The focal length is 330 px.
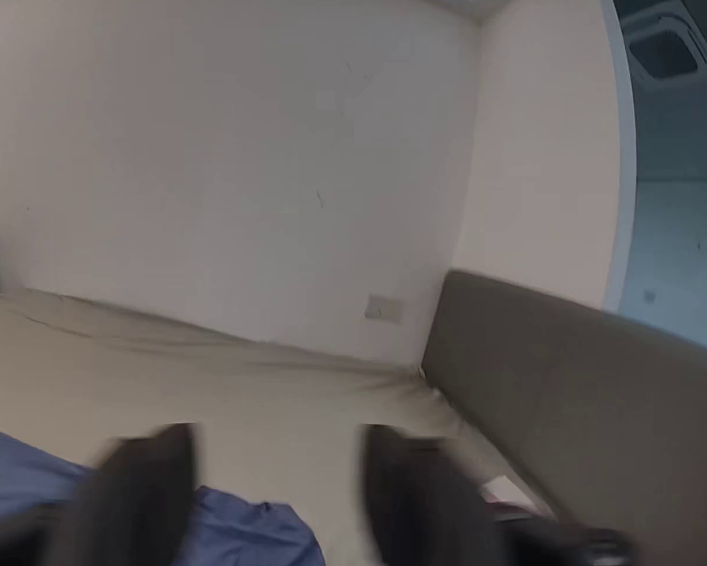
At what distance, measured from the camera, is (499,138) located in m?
1.33

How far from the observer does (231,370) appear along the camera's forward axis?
1036 mm

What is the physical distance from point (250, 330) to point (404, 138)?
43.68 inches

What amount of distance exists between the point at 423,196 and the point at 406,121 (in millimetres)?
356

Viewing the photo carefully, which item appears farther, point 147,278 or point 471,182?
point 471,182

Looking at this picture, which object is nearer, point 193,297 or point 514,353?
point 514,353

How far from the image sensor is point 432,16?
1.37 m

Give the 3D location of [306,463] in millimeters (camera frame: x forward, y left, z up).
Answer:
(695, 93, -419)

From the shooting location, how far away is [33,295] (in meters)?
0.99

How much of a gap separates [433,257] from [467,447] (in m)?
0.87

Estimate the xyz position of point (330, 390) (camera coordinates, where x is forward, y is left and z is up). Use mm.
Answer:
(1108, 70, -370)

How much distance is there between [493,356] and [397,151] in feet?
3.08

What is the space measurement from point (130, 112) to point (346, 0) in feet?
3.78

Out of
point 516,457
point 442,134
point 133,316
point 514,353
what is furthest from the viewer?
point 442,134

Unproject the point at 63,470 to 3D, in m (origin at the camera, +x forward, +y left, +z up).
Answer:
(0.366, 0.495, -0.345)

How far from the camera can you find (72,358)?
0.72 meters

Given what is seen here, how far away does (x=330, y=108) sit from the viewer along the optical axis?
131.9 centimetres

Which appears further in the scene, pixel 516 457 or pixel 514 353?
pixel 514 353

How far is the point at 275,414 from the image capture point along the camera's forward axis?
2.839 ft

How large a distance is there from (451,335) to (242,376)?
86.3cm

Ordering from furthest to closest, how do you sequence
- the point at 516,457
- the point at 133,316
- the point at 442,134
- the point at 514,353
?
the point at 442,134
the point at 133,316
the point at 514,353
the point at 516,457

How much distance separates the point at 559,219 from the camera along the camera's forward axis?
993 mm

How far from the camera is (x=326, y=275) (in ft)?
4.70
